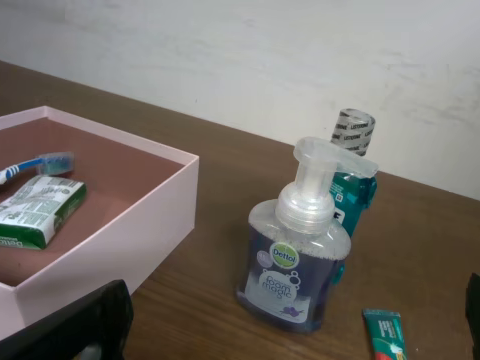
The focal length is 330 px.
Sweeping the toothpaste tube at (381,319) farther from the white-topped bottle at (301,243): fingers go on which side of the toothpaste tube at (381,319), right or left, in the camera view?
Left
If you covered the half of the photo that doesn't show the toothbrush at (54,164), which half would stay visible, left or right?
Left
To slide the toothpaste tube at (381,319) away from the centre of the photo, which side of it should you push on, right or left?
Left
Suppose the toothbrush at (54,164) and the white-topped bottle at (301,243) were shifted, keeping their distances from the camera, so it looked straight through both. Which would be in front, the white-topped bottle at (301,243) or the toothbrush at (54,164)?
The white-topped bottle
With y pointing up, when moving the mouse from the toothbrush at (54,164) to the toothpaste tube at (381,319), is the vertical offset negative or positive?
Negative
Pulled directly away from the camera, would the white-topped bottle at (301,243) lead the way ahead of the toothbrush at (54,164)?
No
